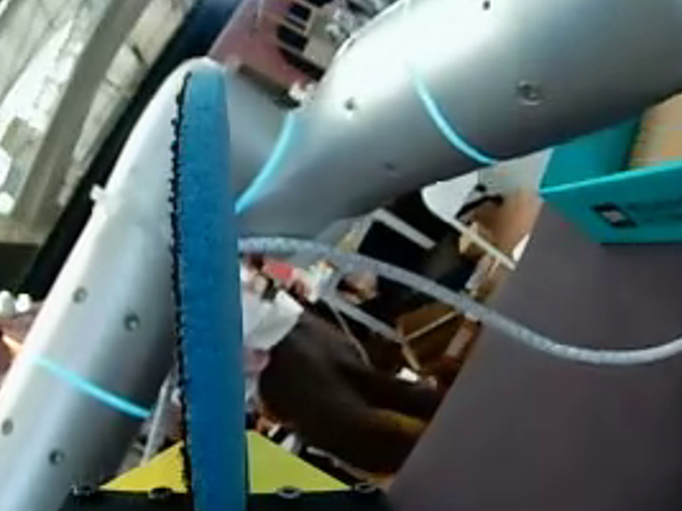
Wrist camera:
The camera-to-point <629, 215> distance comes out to 0.61m.
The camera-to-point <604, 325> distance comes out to 0.66m.
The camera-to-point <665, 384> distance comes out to 0.51m.
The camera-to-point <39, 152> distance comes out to 6.09m.
